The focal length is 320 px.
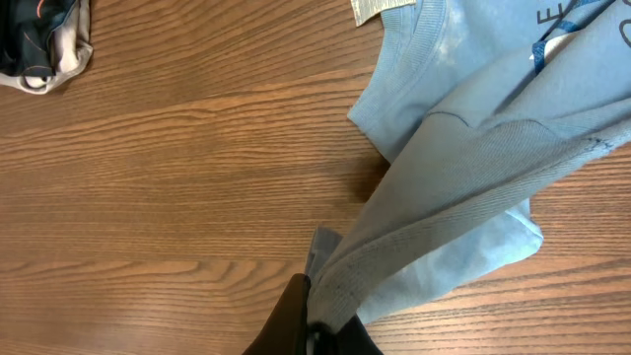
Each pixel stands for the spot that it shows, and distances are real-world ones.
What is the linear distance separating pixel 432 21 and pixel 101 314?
48.2 centimetres

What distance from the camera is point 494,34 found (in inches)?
8.93

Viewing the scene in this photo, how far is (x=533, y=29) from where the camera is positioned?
0.219 m

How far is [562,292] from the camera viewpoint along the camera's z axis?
0.794 ft

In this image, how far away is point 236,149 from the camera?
0.981ft

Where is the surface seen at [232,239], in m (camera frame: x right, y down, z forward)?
(-0.084, 0.061, 0.319)

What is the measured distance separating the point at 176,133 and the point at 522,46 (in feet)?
0.985

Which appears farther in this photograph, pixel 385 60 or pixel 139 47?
pixel 139 47

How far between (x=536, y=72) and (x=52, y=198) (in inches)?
19.92

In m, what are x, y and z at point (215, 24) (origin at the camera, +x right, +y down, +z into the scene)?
(-0.090, -0.137, 0.282)

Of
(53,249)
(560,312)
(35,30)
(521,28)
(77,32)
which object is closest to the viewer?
(521,28)

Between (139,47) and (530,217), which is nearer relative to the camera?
(530,217)

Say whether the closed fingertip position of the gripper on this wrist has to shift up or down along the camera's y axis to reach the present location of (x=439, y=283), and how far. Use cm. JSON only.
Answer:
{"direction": "down", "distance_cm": 5.2}

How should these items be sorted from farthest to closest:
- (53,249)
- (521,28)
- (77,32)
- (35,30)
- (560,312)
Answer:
(53,249)
(77,32)
(35,30)
(560,312)
(521,28)

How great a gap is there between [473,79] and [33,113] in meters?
0.460

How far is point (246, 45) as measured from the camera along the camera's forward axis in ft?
0.911

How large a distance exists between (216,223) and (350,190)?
14.1cm

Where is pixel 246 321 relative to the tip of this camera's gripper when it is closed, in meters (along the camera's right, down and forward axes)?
(-0.072, 0.116, 0.238)

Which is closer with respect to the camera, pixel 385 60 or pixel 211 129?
pixel 385 60

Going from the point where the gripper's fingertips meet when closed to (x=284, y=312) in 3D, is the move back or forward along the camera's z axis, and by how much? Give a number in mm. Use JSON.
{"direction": "back", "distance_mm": 25}

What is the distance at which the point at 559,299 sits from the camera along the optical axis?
0.243 meters

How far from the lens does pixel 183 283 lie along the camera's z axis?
13.67 inches

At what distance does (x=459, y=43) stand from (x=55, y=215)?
471 mm

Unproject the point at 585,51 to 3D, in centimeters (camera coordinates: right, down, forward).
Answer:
(17.2, -8.1, 20.3)

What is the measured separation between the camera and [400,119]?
0.252 m

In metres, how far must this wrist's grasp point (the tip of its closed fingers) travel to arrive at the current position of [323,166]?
0.188

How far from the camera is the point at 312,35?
0.855ft
